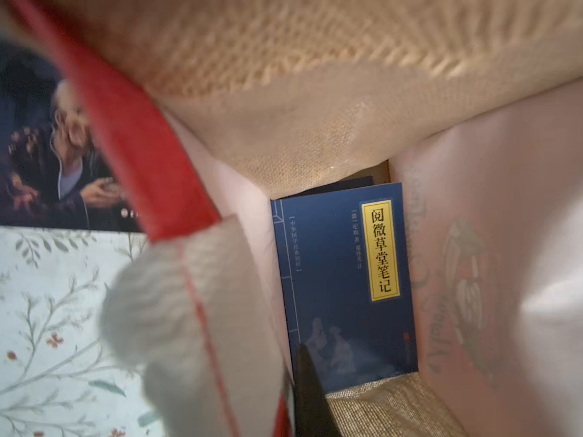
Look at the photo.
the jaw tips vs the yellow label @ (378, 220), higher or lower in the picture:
lower
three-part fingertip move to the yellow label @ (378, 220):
68 mm right, 4 mm up and 100 mm forward
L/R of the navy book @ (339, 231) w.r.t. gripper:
right
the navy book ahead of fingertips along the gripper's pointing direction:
97 mm
